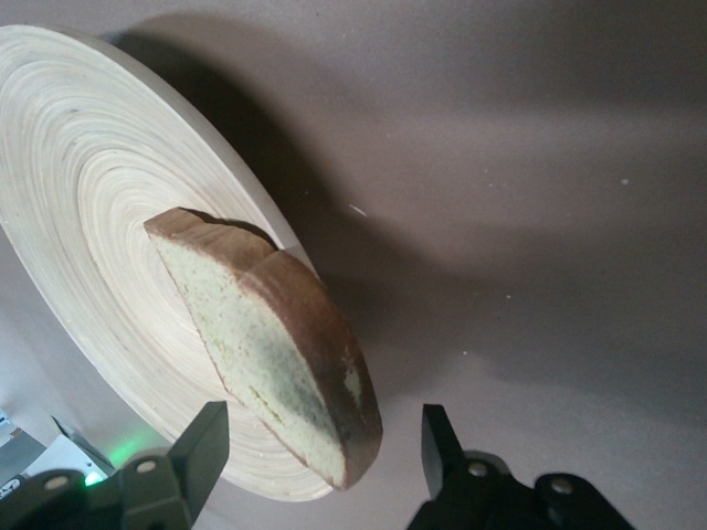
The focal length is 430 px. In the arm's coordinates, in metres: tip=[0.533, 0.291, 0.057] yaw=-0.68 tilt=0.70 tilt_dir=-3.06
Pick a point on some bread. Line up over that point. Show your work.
Bread: pixel (278, 339)
Spot straight below the gripper: (328, 422)
Offset right in the image: about -0.014 m
Offset up in the image: about 0.040 m
Image right, in the arm's axes = (cos(yaw), sin(yaw)) = (cos(-0.68), sin(-0.68)) = (0.778, -0.629)
Image up, in the arm's axes = (-sin(yaw), cos(yaw)) = (0.629, 0.778)
Move = offset right * image right + offset up * image up = -0.014 * (0.778, -0.629) + 0.040 * (0.629, 0.778) = (0.014, 0.040) m
Goal = tip + move = (0.533, 0.291) + (0.014, 0.040) = (0.547, 0.331) m
Length of the move = sqrt(0.014^2 + 0.040^2) = 0.042 m
Lined up before the move (within 0.02 m)? 0.042 >= 0.02, so no
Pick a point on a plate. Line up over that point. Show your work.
Plate: pixel (104, 148)
Spot straight below the gripper: (328, 422)
Offset right in the image: about -0.173 m
Offset up in the image: about 0.067 m
Image right, in the arm's axes = (cos(yaw), sin(yaw)) = (cos(-0.68), sin(-0.68)) = (0.778, -0.629)
Image up, in the arm's axes = (-sin(yaw), cos(yaw)) = (0.629, 0.778)
Move = offset right * image right + offset up * image up = -0.173 * (0.778, -0.629) + 0.067 * (0.629, 0.778) = (-0.092, 0.161) m
Goal = tip + move = (0.533, 0.291) + (-0.092, 0.161) = (0.441, 0.452) m
Length of the move = sqrt((-0.092)^2 + 0.161^2) = 0.185 m
Lined up before the move (within 0.02 m)? 0.185 >= 0.02, so no
